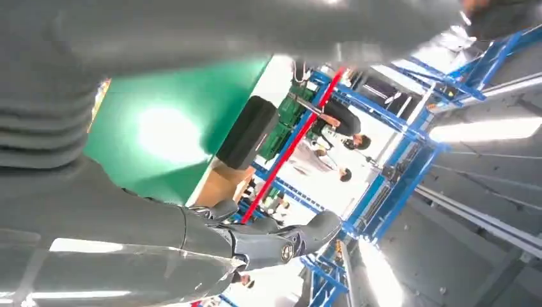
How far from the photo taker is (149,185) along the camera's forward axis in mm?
667

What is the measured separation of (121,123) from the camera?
0.450 m

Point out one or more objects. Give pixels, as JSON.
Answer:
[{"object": "black case", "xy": [245, 131]}]

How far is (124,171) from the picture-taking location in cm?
53.7
